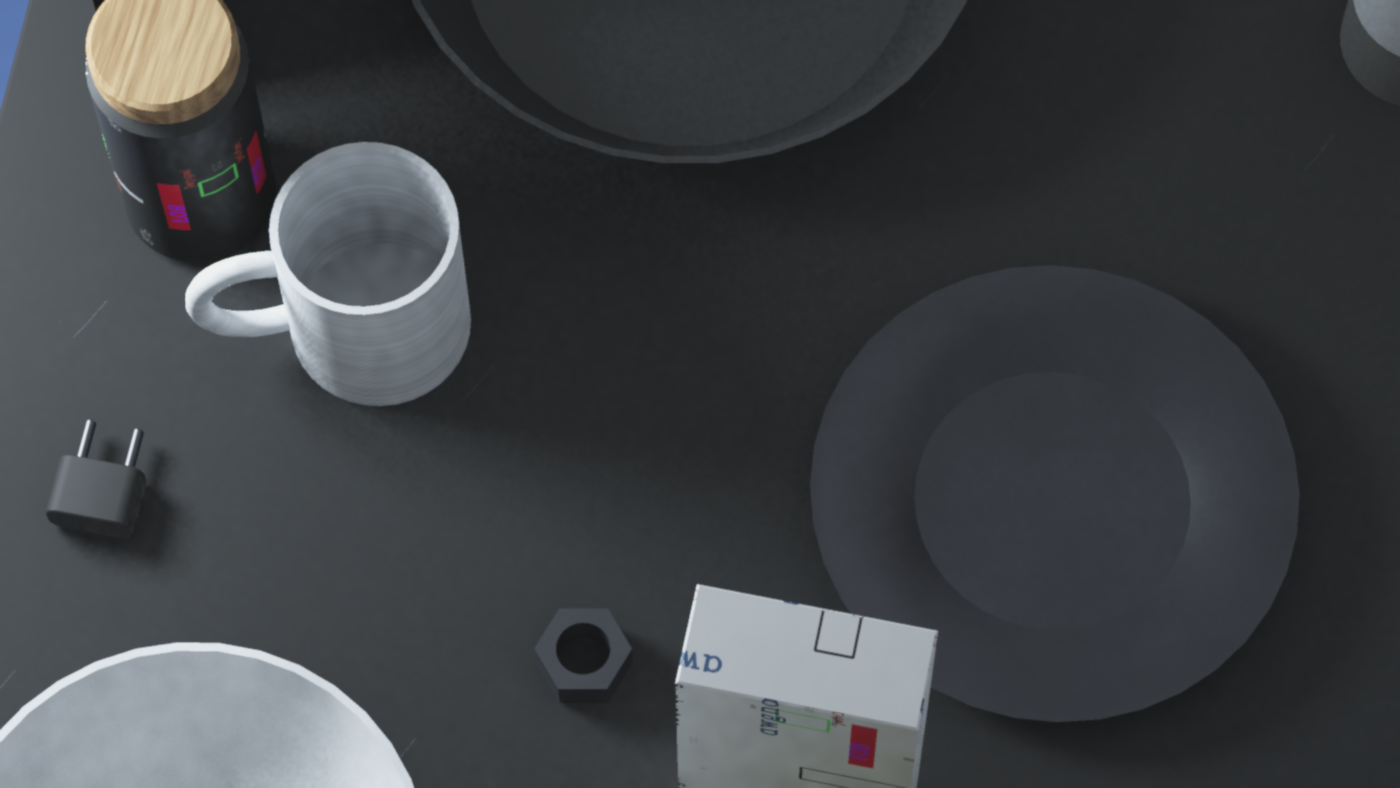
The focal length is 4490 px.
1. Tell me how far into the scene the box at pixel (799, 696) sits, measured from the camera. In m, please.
Roughly 1.52 meters
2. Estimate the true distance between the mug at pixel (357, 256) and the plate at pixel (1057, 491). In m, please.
Roughly 0.29 meters
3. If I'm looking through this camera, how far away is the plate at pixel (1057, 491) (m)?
Roughly 1.74 meters
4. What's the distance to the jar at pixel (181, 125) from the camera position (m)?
Roughly 1.67 meters
